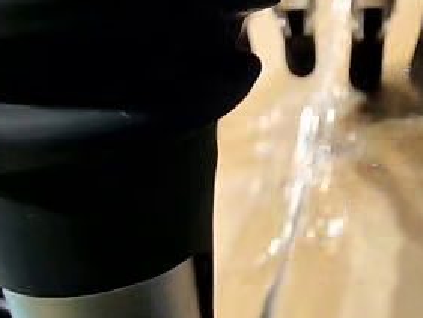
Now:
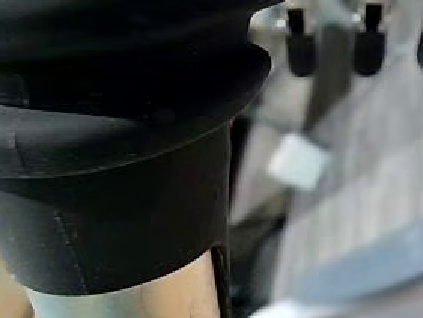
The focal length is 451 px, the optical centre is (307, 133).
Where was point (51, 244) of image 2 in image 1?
on the gripper
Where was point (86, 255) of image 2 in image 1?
on the gripper
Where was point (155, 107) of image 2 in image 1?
on the gripper
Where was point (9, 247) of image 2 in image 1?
on the gripper
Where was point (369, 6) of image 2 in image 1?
on the gripper
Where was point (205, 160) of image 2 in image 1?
on the gripper
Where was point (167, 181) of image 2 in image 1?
on the gripper
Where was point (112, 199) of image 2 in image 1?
on the gripper
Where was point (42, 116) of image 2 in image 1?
on the gripper
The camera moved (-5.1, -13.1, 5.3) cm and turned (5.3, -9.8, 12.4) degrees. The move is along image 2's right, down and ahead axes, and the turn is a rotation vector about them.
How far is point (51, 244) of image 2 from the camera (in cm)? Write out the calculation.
Match in image 1: it moves with the camera, so can't triangulate
Depth ≈ 6.5 cm
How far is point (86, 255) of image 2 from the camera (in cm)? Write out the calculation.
Match in image 1: it moves with the camera, so can't triangulate
Depth ≈ 6.7 cm
